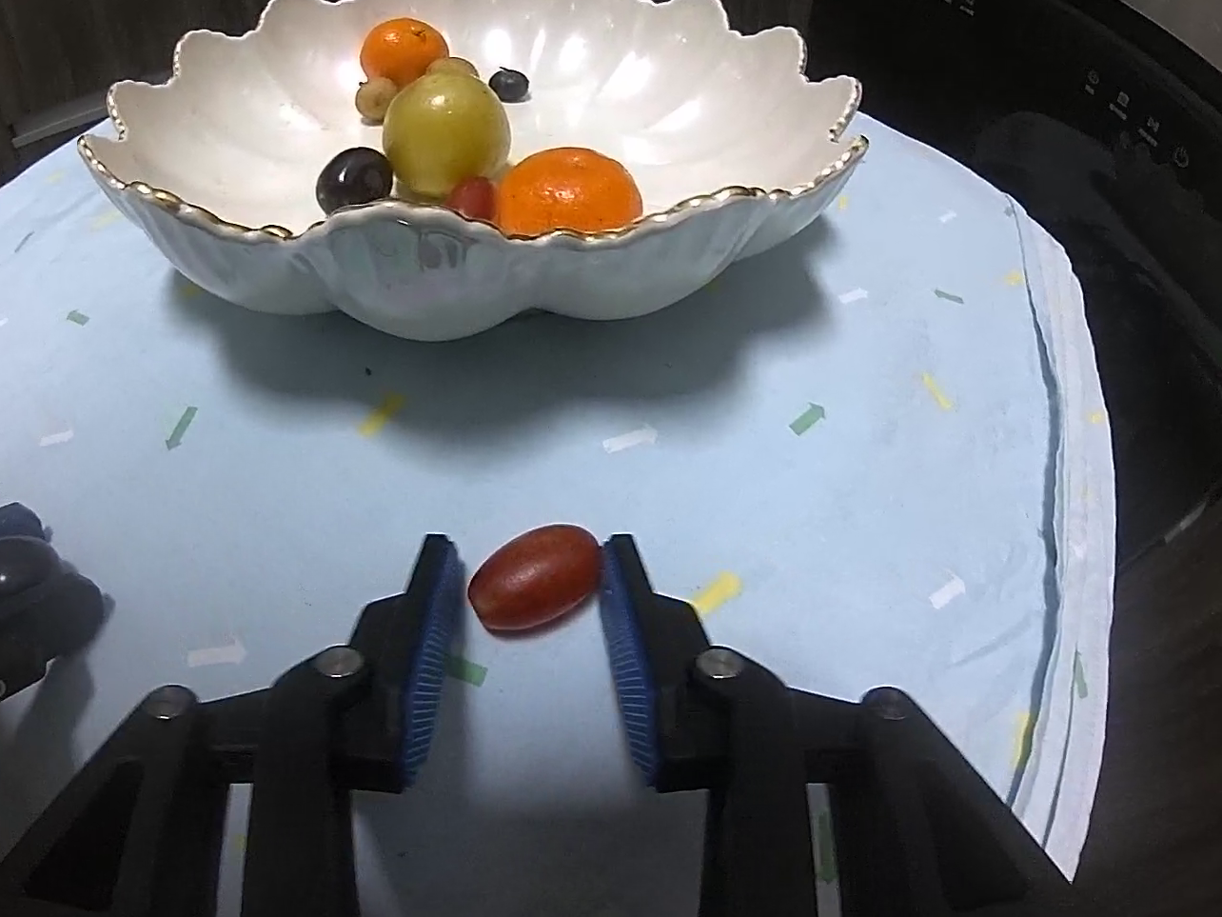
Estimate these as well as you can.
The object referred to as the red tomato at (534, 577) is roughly 2.9 cm long.
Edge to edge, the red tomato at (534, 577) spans 2.0 cm.
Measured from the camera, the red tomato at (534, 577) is 11.3 cm away.
